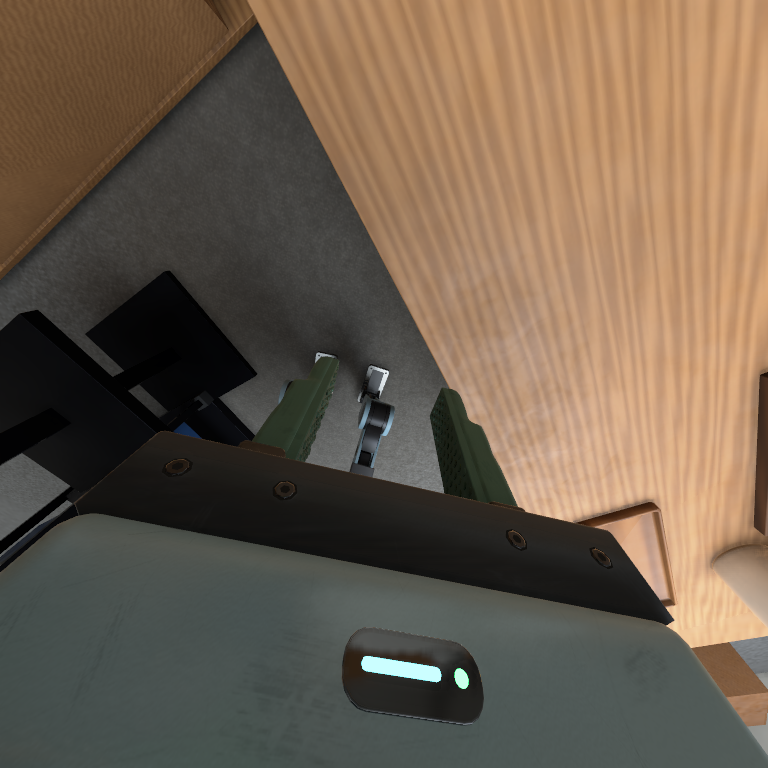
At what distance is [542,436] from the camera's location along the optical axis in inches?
17.44

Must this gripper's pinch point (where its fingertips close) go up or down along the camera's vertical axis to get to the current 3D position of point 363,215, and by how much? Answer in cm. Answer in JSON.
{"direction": "up", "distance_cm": 18.9}

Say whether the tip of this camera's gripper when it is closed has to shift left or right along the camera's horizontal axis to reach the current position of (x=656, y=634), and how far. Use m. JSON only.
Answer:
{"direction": "right", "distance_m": 0.048}

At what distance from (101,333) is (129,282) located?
0.885 ft

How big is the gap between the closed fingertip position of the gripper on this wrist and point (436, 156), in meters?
0.272

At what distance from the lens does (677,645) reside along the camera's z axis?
0.164 ft

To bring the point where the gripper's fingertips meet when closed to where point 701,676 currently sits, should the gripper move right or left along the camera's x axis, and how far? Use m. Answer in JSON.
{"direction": "right", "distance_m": 0.051}

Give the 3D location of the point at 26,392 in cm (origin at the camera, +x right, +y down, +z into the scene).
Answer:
(-95.6, 2.3, 75.1)

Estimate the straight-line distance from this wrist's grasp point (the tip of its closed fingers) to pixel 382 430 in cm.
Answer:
66.7

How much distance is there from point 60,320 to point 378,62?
1.639 metres

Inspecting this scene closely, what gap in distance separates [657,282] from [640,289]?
0.71 inches

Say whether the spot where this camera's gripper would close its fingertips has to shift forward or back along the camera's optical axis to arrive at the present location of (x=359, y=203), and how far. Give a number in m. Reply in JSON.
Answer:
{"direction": "forward", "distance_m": 0.153}

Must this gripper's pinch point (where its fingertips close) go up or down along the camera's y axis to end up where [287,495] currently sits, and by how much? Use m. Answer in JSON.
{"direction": "down", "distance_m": 0.019}

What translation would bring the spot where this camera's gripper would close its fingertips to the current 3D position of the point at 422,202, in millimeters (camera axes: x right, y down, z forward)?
(40, -198, 150)

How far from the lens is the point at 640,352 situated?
1.225ft

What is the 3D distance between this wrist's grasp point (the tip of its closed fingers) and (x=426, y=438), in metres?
1.299

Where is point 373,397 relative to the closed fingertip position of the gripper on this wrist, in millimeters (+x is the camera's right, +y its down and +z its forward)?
(-45, 53, 1004)

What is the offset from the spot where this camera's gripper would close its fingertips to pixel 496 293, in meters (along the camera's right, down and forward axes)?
(0.136, -0.114, 0.192)

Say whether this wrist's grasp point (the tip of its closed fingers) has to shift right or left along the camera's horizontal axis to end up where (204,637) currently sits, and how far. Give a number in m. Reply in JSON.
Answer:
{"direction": "left", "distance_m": 0.024}

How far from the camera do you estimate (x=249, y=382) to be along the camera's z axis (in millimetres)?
1289
